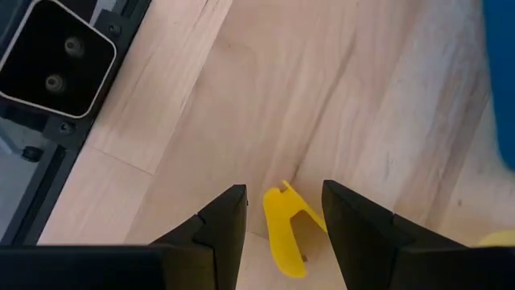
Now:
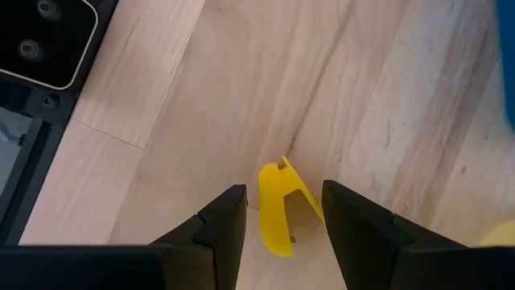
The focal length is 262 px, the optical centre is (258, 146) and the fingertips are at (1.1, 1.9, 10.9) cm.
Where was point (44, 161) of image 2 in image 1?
[57, 182]
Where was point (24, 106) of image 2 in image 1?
[42, 131]
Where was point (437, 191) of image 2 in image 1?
[435, 221]
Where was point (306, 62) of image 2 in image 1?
[309, 97]
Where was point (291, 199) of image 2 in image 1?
[297, 221]
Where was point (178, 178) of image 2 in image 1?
[186, 202]
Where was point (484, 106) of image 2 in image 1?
[478, 143]
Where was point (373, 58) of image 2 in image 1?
[373, 94]
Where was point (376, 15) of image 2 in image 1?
[375, 55]
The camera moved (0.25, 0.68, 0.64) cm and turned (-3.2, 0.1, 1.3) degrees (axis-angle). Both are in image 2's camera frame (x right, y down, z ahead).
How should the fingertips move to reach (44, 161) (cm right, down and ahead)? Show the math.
In image 1: (57, 182)
Lens distortion: small
Corrected for the turn = (57, 182) rotated by (3.2, -0.1, -1.3) degrees = (58, 172)
Disparity in x = 58 - 44 = 14 px
Pixels from centre = 58 - 258 = -200 px
Depth = (focal length * move right - pixels from centre * move ahead) / disparity = (262 * 0.25 - (-200) * 0.64) / 14 = (65.5 - (-128)) / 14 = 193.5 / 14 = 13.8 cm
Right of the camera = (x - centre x) * depth / focal length = (44 - 258) * 13.8 / 262 = -11.3 cm
Down from the camera = (y - centre y) * depth / focal length = (161 - 146) * 13.8 / 262 = 0.8 cm
From the fingertips = (right, down, depth) - fingertips = (-11.3, 0.8, 13.8) - (1.1, 1.9, 10.9) = (-12.4, -1.1, 2.9) cm
If I closed now, would that point be between the fingertips? no
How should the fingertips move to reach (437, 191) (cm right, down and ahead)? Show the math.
In image 1: (435, 221)
Lens distortion: small, but the shift is too small to rely on once the turn is undone
Depth by eye ≈ 11.7 cm
Right of the camera = (x - centre x) * depth / focal length = (437 - 258) * 11.7 / 262 = 8.0 cm
Down from the camera = (y - centre y) * depth / focal length = (191 - 146) * 11.7 / 262 = 2.0 cm
From the fingertips = (right, down, depth) - fingertips = (8.0, 2.0, 11.7) - (1.1, 1.9, 10.9) = (6.9, 0.1, 0.8) cm
If I closed now, would that point be between the fingertips? no
